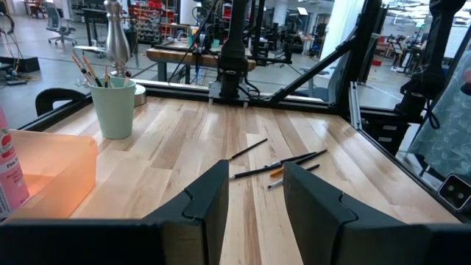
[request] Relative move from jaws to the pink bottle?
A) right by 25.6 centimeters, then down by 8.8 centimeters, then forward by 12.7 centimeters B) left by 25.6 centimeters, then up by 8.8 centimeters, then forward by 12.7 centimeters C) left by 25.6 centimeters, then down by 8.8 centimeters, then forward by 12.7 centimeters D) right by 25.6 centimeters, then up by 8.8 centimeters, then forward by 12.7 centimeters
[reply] C) left by 25.6 centimeters, then down by 8.8 centimeters, then forward by 12.7 centimeters
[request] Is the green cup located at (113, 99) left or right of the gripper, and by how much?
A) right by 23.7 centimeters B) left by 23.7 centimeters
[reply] B) left by 23.7 centimeters
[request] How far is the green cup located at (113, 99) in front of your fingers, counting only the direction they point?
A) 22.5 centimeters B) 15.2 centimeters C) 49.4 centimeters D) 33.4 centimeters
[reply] D) 33.4 centimeters
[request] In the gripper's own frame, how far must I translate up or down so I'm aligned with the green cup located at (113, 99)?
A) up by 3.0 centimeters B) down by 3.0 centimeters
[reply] B) down by 3.0 centimeters
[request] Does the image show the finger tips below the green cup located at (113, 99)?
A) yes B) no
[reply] A) yes
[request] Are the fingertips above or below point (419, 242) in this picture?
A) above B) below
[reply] A) above
